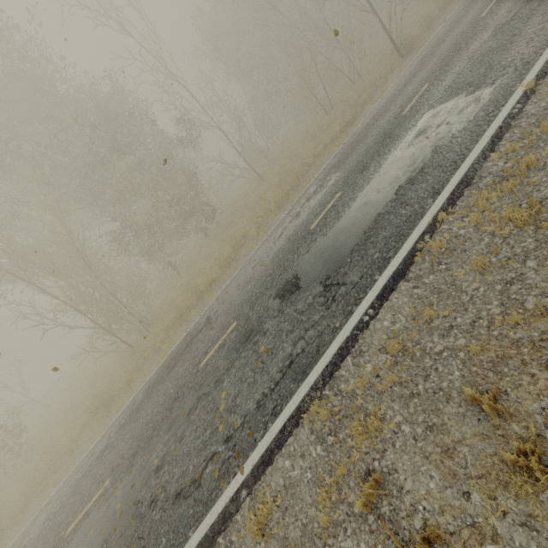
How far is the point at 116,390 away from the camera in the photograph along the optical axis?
12227 millimetres

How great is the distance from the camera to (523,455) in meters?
2.33

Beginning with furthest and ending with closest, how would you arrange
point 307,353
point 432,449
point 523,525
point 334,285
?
point 334,285, point 307,353, point 432,449, point 523,525

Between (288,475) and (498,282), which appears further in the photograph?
(288,475)

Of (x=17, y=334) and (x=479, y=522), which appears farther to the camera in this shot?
(x=17, y=334)

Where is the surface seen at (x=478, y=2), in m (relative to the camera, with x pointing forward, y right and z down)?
(11.09, 8.27, -10.97)

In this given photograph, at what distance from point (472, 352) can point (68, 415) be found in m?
19.7

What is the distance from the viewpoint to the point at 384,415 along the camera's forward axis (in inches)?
133

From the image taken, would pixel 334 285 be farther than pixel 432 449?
Yes

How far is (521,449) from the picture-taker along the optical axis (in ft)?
7.55

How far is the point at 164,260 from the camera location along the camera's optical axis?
20.8 m

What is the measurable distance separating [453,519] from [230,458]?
3240 millimetres

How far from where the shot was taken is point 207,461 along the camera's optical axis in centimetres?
482

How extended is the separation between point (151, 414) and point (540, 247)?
9.07m

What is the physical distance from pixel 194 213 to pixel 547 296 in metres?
20.3

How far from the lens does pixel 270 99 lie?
2920 centimetres

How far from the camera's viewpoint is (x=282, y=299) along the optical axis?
659 centimetres

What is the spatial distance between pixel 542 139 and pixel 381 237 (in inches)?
112

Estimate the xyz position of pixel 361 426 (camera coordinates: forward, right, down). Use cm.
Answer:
(344, 110, 192)

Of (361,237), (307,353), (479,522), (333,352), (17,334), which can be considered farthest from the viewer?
(17,334)

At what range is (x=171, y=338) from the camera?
11867 mm

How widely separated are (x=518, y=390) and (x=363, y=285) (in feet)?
8.54

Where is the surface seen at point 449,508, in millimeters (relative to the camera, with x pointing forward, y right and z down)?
(2443, 1561, 2088)
